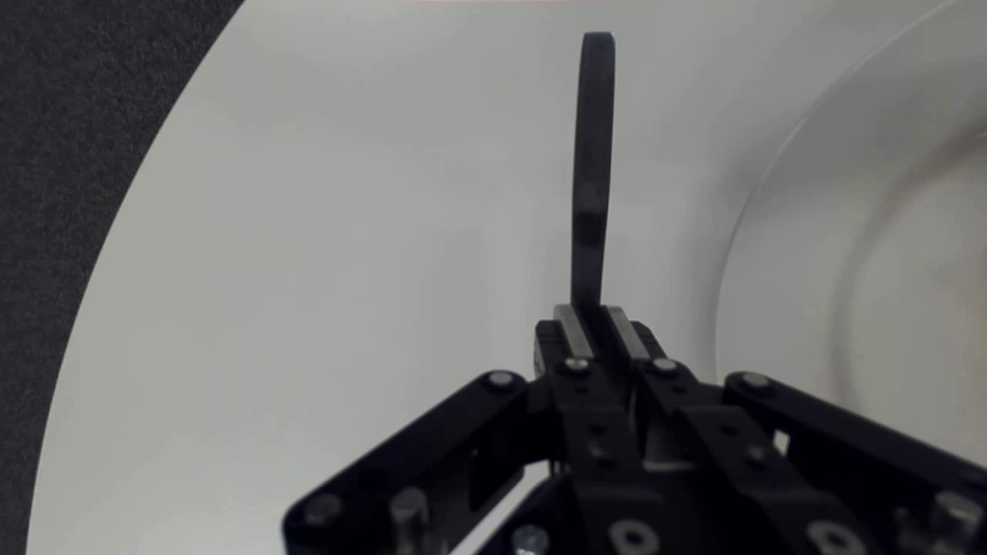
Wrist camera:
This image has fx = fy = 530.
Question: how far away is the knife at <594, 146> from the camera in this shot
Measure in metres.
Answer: 0.16 m

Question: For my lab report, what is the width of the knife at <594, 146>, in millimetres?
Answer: 11 mm

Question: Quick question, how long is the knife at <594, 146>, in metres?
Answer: 0.08 m

